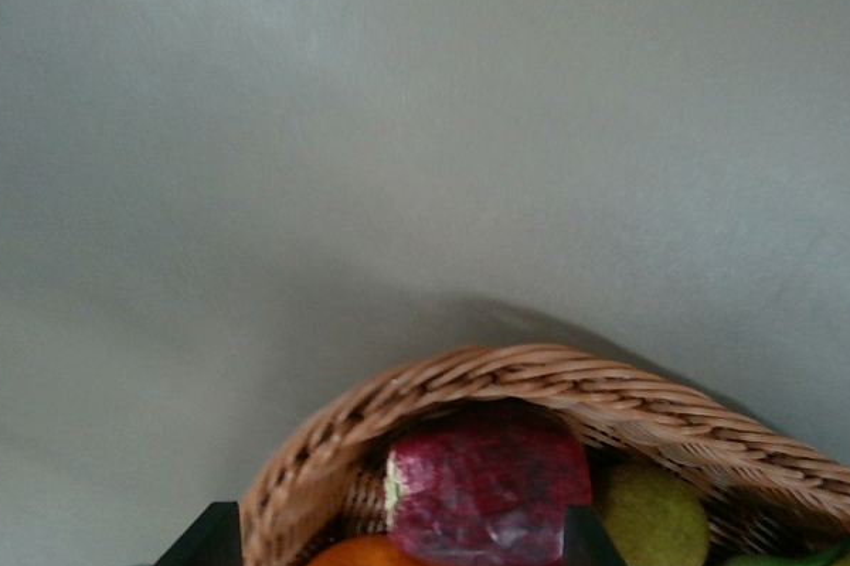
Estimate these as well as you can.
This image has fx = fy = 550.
- Ignoring left-right and up-down, how far ahead of the fingers along the tool axis is the basket at x=777, y=498, in inches?
- 2.9 in
- The basket at x=777, y=498: left or right of the hand?
- Right
